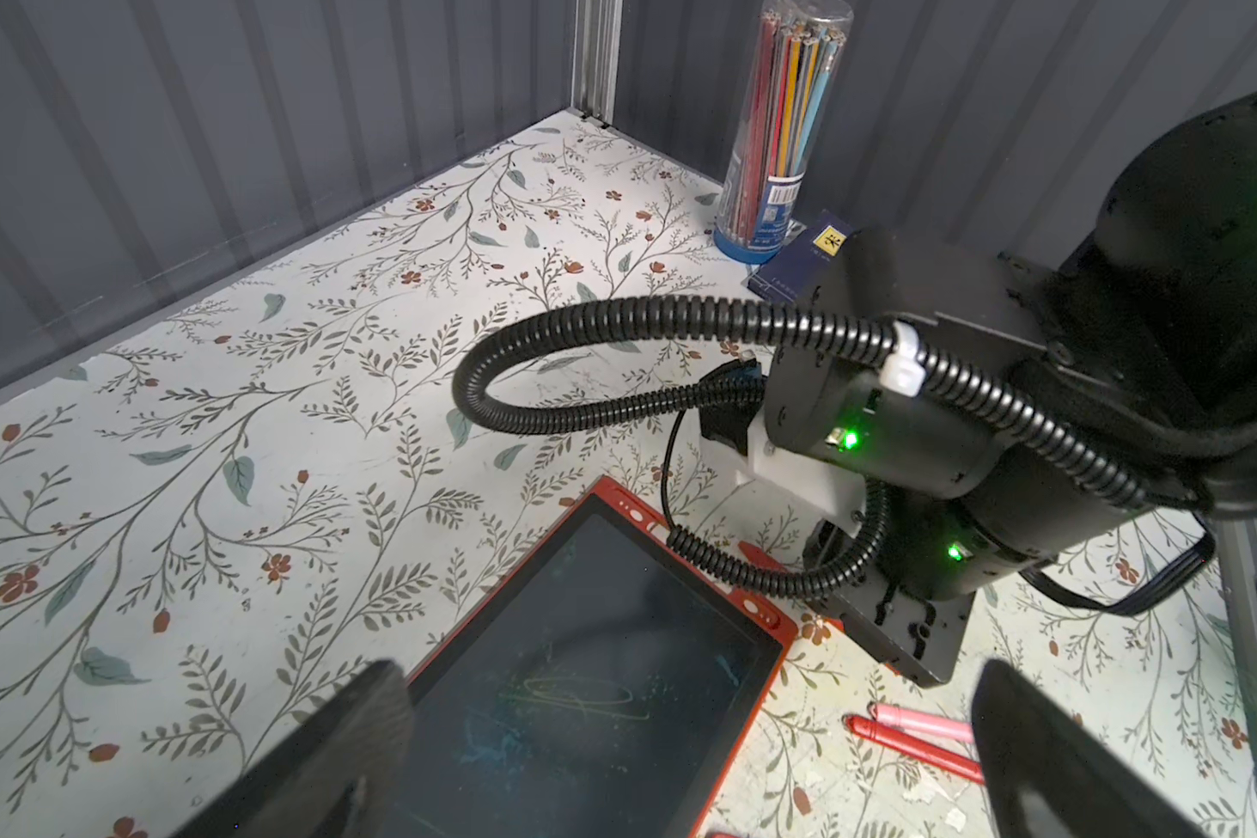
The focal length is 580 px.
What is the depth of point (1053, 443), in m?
0.132
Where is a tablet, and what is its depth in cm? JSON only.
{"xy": [586, 699], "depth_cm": 28.2}
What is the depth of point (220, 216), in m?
0.419
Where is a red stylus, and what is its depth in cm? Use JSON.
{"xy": [867, 728], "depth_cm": 29.8}
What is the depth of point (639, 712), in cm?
28.3
